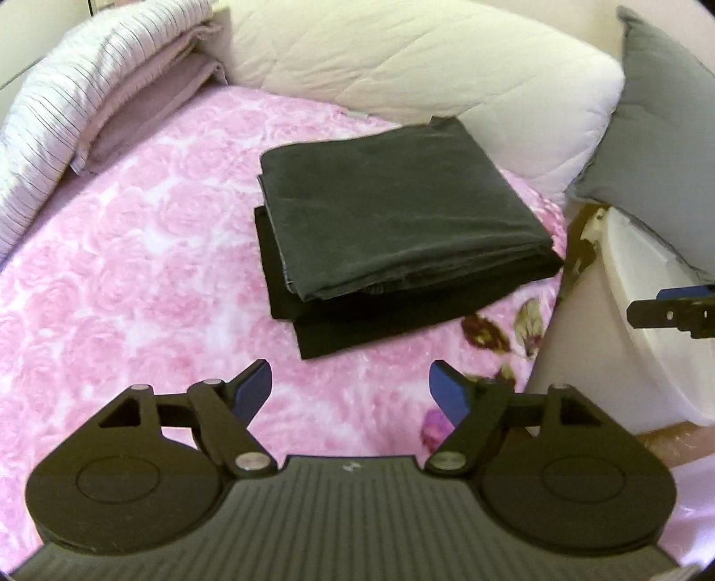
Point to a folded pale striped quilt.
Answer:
(58, 103)

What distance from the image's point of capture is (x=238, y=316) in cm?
30.7

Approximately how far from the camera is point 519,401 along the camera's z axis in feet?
0.245

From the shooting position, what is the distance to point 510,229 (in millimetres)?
307

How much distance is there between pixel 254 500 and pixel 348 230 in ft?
0.941

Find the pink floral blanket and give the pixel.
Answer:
(134, 277)

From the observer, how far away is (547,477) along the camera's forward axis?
1.60 inches

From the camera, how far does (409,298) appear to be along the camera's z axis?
1.039 ft

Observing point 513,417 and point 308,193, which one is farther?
point 308,193

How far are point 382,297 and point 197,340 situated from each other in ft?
0.733

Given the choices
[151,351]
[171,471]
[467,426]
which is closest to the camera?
[171,471]

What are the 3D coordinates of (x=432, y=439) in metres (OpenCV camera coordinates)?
(0.079, 0.150, 0.251)

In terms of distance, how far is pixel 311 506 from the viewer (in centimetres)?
4.2

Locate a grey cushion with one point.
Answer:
[666,125]

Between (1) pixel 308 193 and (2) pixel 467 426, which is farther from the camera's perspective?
(1) pixel 308 193

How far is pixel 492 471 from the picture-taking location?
0.155 feet

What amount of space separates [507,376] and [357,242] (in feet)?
0.763

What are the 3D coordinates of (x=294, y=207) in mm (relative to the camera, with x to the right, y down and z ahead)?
(-72, -102, 316)

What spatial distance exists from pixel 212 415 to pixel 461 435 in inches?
2.75

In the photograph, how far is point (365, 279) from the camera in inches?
10.93

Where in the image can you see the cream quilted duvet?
[402,58]
